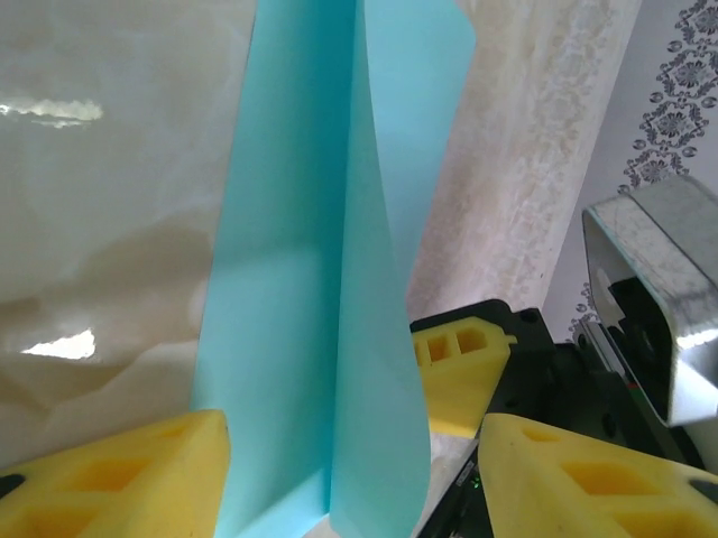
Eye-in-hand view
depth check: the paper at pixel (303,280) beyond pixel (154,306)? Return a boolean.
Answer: True
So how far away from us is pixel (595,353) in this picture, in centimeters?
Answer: 13.9 centimeters
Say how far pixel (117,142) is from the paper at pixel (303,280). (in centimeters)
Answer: 6.0 centimeters
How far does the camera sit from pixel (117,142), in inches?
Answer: 2.6 inches
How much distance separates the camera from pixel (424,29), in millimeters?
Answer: 127 millimeters
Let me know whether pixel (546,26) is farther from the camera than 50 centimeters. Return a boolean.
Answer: False
